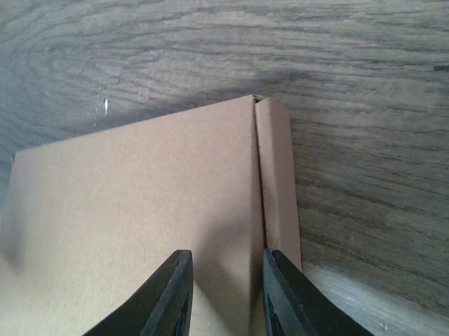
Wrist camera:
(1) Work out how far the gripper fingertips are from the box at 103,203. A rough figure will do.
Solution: around 0.09 m
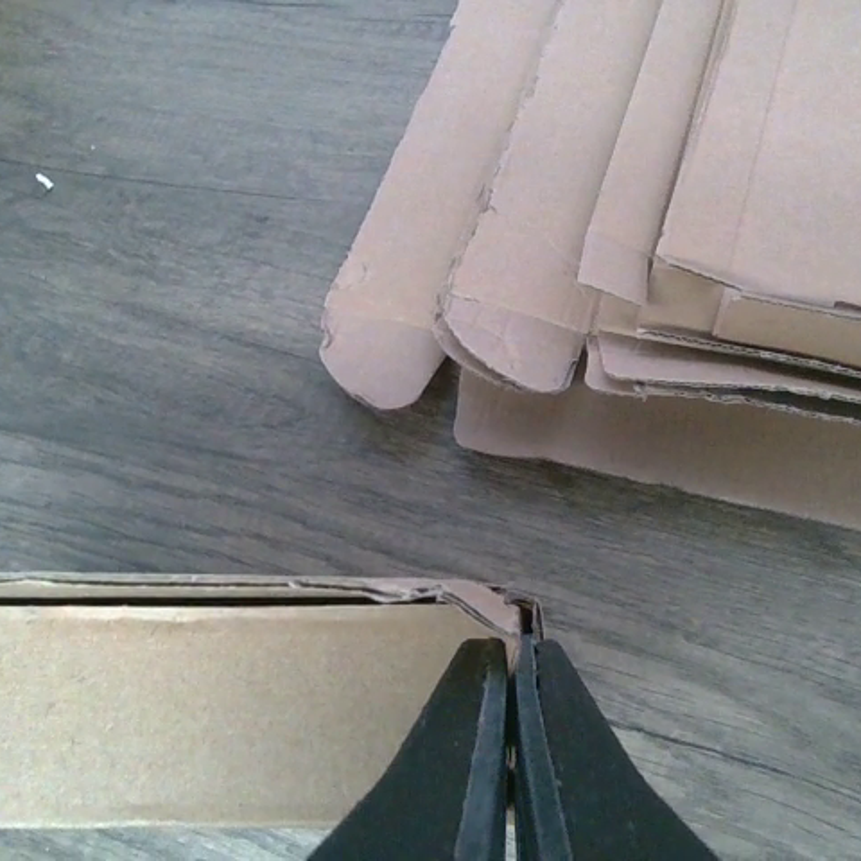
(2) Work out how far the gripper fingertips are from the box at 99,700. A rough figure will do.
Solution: around 0.06 m
